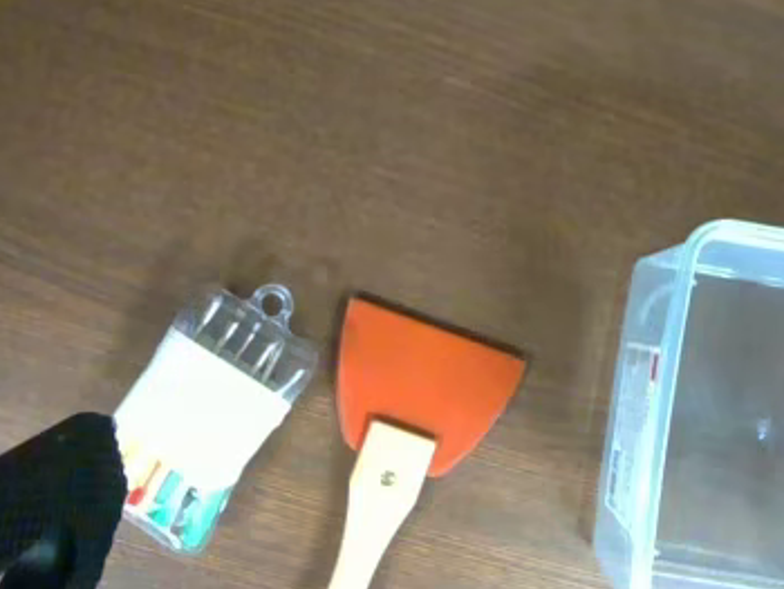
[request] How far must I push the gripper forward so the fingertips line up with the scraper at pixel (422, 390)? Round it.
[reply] The remaining forward travel before the fingers are even with the scraper at pixel (422, 390) is 8 in.
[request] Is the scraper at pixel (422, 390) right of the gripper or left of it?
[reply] With the gripper as reference, the scraper at pixel (422, 390) sits to the left.
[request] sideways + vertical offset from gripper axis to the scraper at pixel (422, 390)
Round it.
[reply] In the tool frame, pointing the fingers straight at the scraper at pixel (422, 390) calls for a shift of 1 in left and 7 in down.
